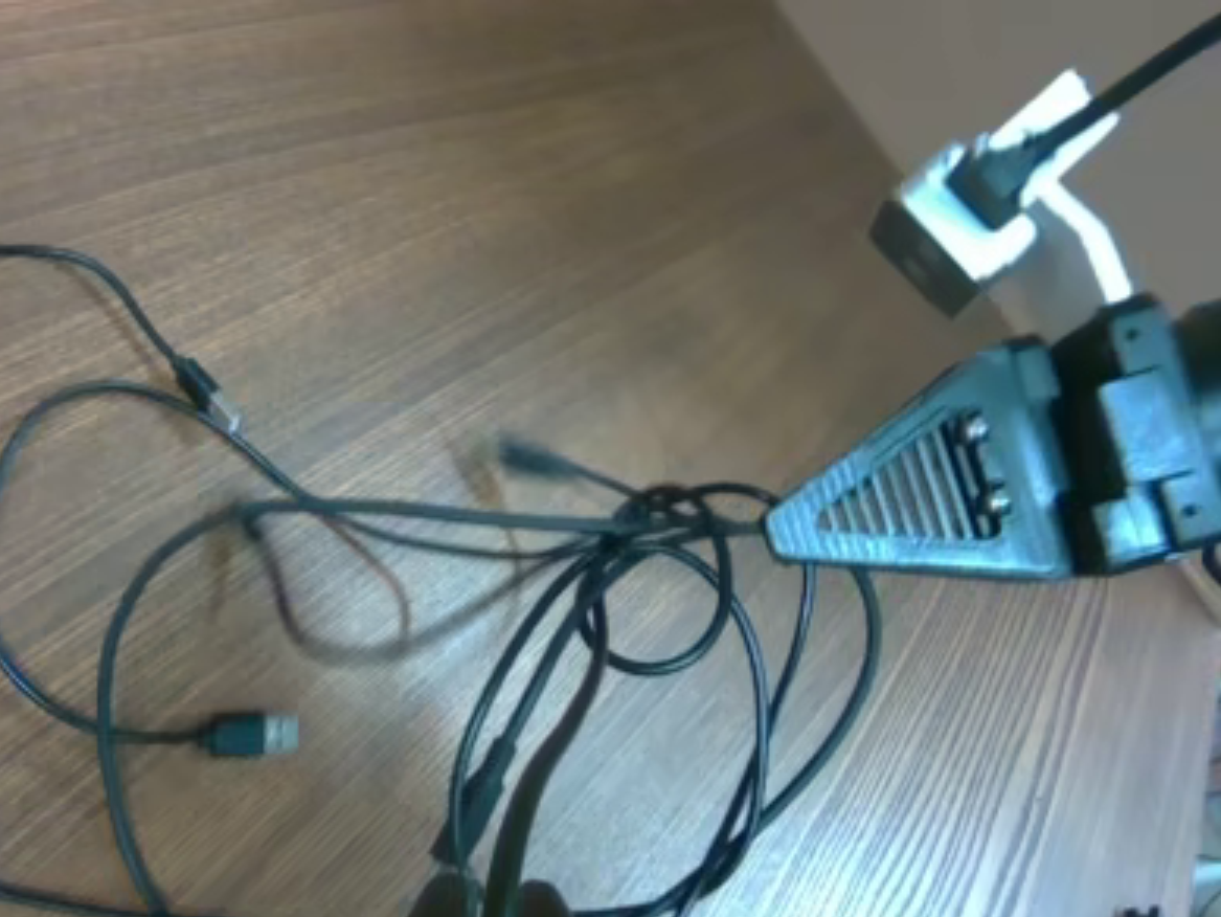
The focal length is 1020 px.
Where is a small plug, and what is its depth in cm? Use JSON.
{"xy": [243, 736], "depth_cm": 33.7}
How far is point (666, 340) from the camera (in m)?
0.57
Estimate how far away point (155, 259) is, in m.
0.40
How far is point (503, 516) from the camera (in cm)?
44.7
